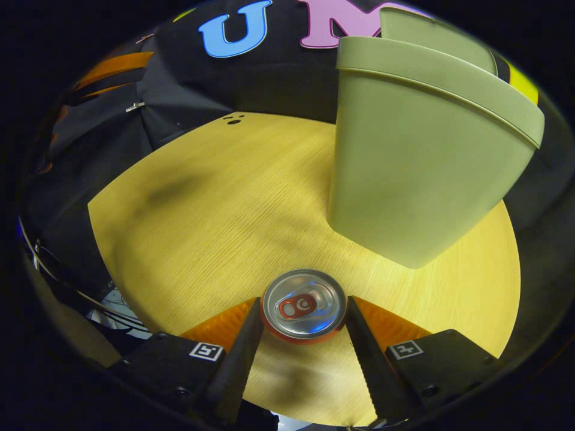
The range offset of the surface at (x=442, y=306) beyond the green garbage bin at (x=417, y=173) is 4 centimeters.
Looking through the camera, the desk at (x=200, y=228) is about 28 centimeters away.
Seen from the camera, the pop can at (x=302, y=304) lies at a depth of 12 centimeters.
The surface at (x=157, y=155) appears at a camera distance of 50 centimeters.
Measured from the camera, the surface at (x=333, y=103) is 48 centimeters away.
